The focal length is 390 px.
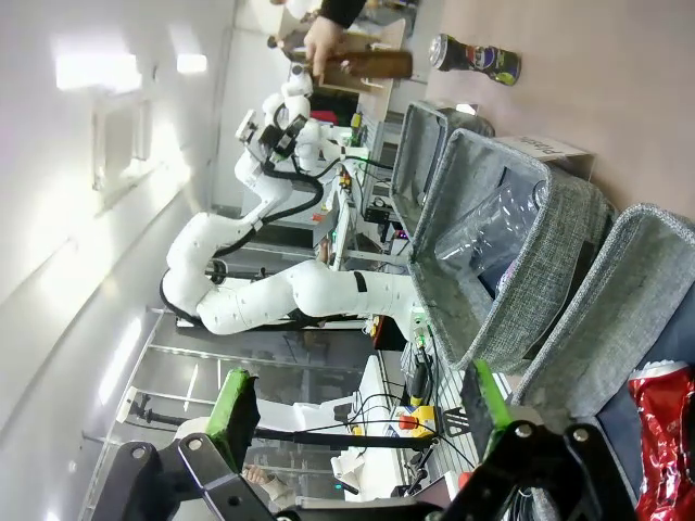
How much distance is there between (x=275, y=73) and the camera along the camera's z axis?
462.3 cm

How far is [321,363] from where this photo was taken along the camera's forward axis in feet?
13.367

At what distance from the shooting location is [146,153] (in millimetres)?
2964

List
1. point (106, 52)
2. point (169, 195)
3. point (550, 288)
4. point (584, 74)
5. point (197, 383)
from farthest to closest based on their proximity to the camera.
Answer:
point (169, 195), point (197, 383), point (106, 52), point (584, 74), point (550, 288)

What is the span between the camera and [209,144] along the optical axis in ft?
14.696

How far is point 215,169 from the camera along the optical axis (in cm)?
495.8

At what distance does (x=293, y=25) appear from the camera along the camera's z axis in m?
4.446

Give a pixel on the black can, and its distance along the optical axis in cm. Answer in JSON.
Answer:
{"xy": [477, 56], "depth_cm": 50.0}

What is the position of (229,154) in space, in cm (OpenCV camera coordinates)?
(-156.5, -149.4, 491.9)

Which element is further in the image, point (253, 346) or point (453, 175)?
point (253, 346)

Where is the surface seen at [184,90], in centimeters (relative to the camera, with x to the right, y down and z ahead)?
(-166.5, -179.9, 349.4)

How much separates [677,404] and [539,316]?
16.1cm

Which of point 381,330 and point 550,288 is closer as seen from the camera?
point 550,288

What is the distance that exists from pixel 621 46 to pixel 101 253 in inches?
122.18

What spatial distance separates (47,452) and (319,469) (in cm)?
212.2

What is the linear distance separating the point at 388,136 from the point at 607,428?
93.77 inches

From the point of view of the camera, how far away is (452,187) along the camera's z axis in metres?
0.577

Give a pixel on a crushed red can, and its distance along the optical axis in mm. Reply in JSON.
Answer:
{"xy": [665, 417], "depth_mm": 192}

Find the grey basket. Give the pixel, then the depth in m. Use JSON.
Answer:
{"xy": [619, 315], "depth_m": 0.277}

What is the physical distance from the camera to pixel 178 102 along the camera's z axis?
11.281ft
